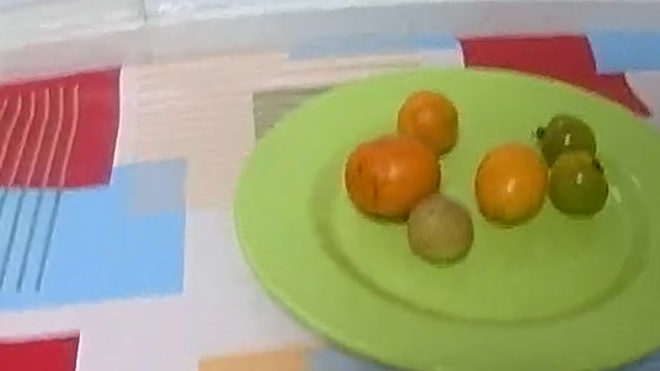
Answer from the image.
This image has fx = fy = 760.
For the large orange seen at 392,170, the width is 3.9 centimetres.
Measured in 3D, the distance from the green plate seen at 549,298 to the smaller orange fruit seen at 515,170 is 6.0 centimetres.
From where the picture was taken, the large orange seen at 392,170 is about 31.9 centimetres away.
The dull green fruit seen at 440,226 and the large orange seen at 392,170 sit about 3.3 centimetres from each other.
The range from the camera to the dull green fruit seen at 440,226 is 30.6 centimetres.
